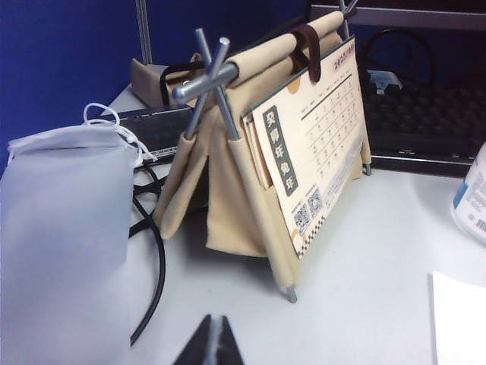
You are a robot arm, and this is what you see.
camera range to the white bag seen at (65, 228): 27 cm.
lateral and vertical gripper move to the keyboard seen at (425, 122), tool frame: Right by 20 cm, down by 5 cm.
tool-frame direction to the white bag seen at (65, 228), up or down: Down.
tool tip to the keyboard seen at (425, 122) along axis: 31 cm.
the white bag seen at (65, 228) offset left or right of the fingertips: Left by 13 cm.
